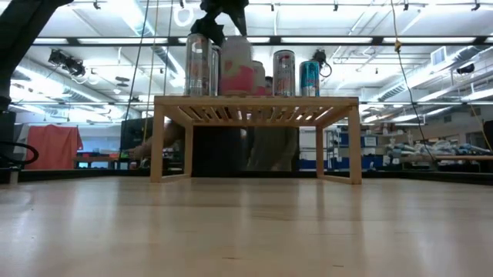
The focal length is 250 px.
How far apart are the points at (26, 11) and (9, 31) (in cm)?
4.2
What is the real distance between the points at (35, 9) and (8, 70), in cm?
10.8
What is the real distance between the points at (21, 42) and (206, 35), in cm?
31.9
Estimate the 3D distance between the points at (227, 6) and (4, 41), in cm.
36.5
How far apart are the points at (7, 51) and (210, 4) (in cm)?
35.8
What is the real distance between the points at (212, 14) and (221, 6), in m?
0.03
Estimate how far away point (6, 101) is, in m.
0.42
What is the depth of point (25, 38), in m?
0.41
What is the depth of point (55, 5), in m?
0.44
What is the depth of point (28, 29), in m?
0.41
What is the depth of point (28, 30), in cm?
40.8
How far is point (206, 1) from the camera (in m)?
0.51
